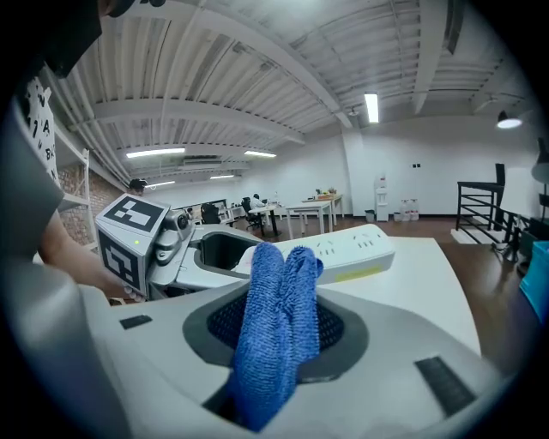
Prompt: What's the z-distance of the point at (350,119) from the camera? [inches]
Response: 106.8 in, roughly.

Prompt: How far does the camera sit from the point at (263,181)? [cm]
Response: It's 544.1 cm away.

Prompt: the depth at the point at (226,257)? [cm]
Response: I'd estimate 18.6 cm.

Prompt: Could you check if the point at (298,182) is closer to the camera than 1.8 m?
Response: nope

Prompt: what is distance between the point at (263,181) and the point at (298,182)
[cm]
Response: Best guess: 171.1 cm.

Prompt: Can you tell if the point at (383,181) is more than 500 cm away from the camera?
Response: nope

